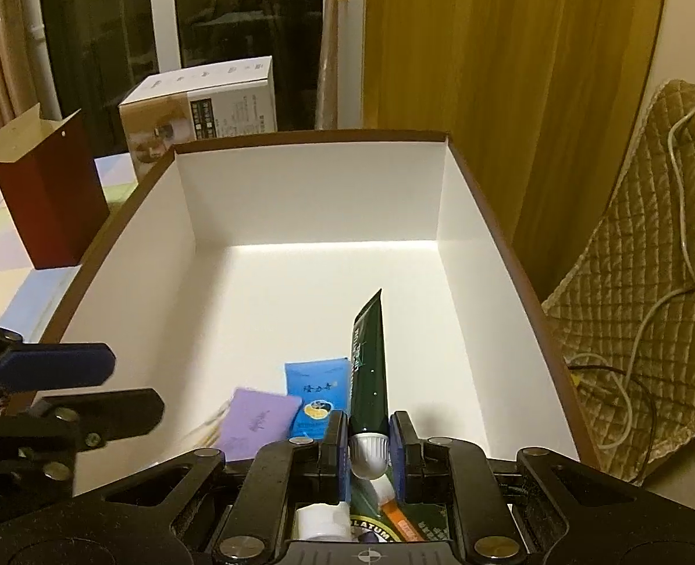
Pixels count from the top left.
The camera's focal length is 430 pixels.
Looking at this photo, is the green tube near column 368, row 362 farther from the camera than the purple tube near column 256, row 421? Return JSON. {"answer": false}
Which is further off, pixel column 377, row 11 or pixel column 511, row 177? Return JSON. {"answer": "pixel column 511, row 177"}
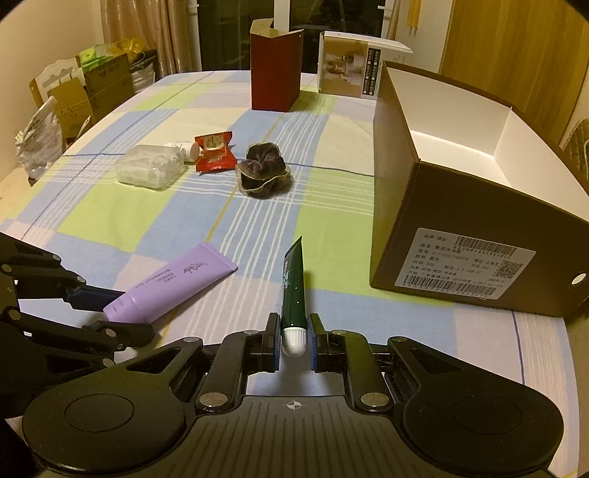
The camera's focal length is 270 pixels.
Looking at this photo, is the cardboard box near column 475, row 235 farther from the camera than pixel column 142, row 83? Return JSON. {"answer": false}
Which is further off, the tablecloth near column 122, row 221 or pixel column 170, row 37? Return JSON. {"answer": "pixel column 170, row 37"}
